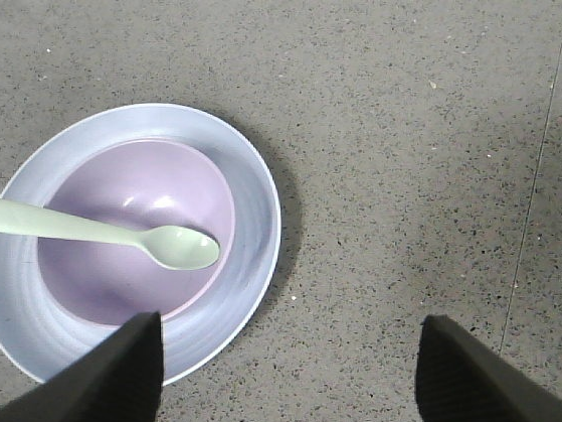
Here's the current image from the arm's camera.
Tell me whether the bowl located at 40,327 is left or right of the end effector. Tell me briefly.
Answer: The bowl located at 40,327? left.
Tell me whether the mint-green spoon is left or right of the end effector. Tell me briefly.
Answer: The mint-green spoon? left.
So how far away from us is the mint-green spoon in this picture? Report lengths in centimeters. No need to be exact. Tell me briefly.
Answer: 36 cm from the camera.
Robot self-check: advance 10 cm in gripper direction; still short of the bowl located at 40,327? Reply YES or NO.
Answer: YES
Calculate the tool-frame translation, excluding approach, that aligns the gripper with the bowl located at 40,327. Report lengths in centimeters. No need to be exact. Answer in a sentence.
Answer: It's 18 cm left and 13 cm down in the gripper's frame.
